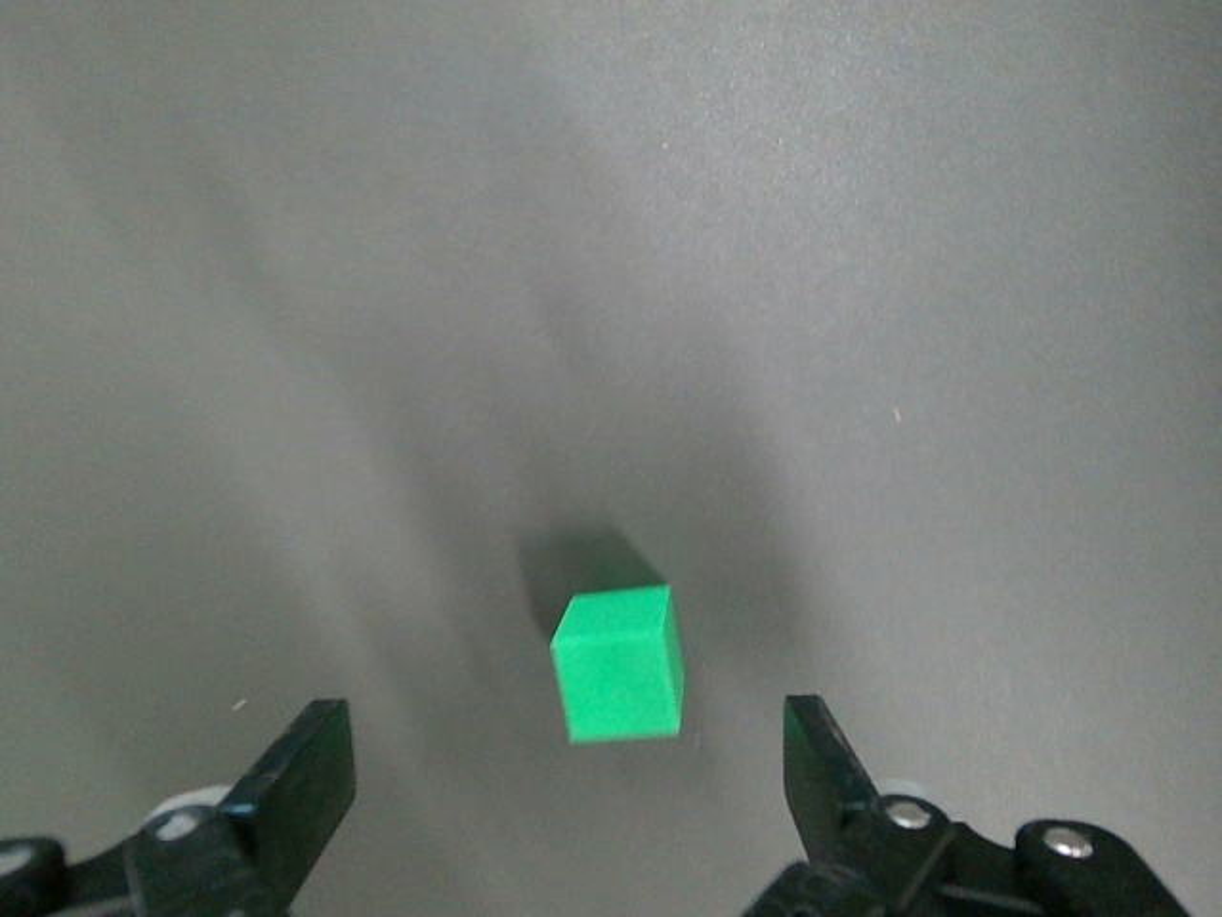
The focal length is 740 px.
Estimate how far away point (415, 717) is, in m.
0.277
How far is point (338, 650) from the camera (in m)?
0.275
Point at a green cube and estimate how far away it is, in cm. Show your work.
Location: (617, 658)
Edge pixels: (610, 591), (626, 739)
Size in the image = sqrt((626 - 610)^2 + (739 - 591)^2) = 149 px
Physical size: about 4.8 cm
Distance = focal length * physical size / size in the image = 740 * 4.8 / 149 = 23.8 cm
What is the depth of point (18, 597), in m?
0.287
